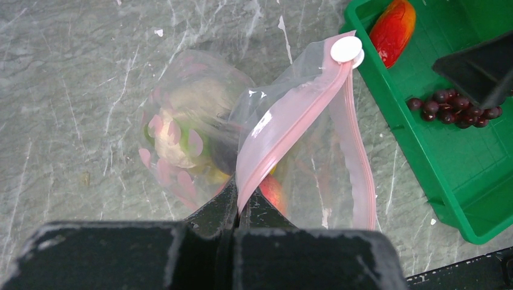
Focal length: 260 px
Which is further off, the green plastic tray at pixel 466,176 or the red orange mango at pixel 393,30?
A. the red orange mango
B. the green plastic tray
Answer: B
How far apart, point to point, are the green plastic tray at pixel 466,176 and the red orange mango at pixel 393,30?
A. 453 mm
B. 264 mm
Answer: B
